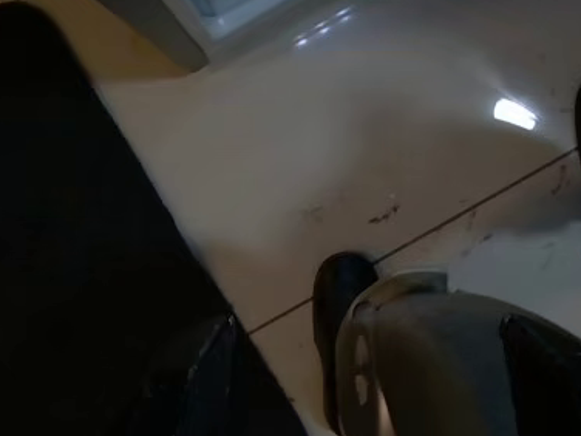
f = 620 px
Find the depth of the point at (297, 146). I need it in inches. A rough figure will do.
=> approx. 24 in
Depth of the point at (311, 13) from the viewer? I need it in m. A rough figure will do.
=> approx. 0.59 m
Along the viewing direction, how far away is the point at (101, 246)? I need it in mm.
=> approx. 610 mm
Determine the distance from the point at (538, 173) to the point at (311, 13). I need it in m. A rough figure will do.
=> approx. 0.27 m
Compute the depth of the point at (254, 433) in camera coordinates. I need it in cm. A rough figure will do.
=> approx. 63 cm
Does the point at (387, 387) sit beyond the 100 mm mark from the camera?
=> yes
